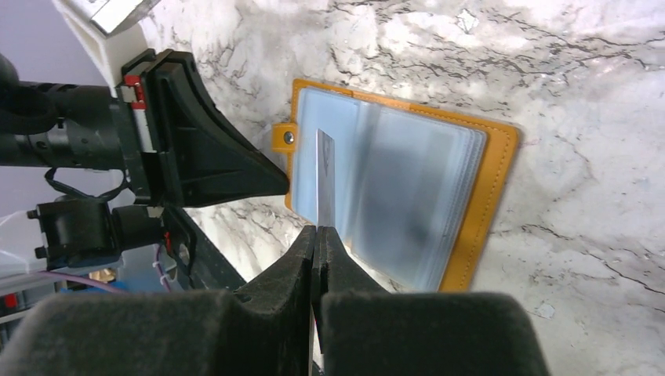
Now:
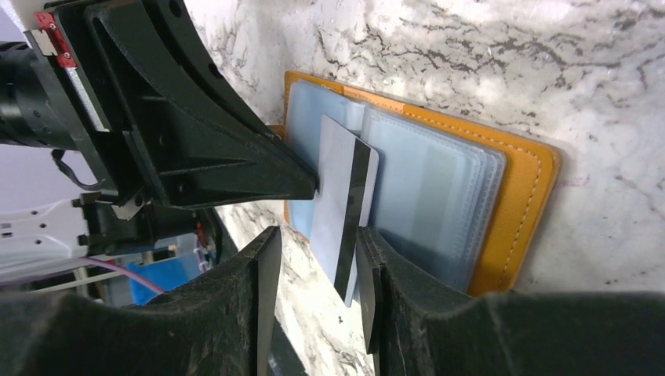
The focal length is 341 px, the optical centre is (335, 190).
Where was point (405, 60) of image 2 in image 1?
[411, 71]
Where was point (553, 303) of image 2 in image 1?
on the gripper
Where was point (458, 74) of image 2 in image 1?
[454, 79]
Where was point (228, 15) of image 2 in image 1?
[225, 32]
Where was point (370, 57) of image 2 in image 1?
[381, 69]
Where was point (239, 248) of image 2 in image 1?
[220, 249]
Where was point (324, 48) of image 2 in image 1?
[336, 61]
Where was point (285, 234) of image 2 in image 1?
[285, 223]
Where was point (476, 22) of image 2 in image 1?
[466, 46]
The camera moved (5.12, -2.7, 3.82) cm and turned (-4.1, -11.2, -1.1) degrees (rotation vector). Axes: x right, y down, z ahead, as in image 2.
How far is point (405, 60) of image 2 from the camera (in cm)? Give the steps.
In image 1: (411, 71)
Lens distortion: small
Without the rotation = (411, 71) rotated by (4.1, 11.2, 1.1) degrees = (491, 36)
Shift in x = 491 - 405 = 86 px
Pixels from centre = 491 - 335 = 156 px
Depth = (focal length * move right - pixels from centre * move ahead) / shift = (341 * 5.12 - 156 * 3.82) / 86 = (1745.92 - 595.92) / 86 = 1150 / 86 = 13.4 cm
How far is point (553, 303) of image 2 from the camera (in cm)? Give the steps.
In image 1: it moves with the camera, so can't triangulate
Estimated depth: about 3.3 cm
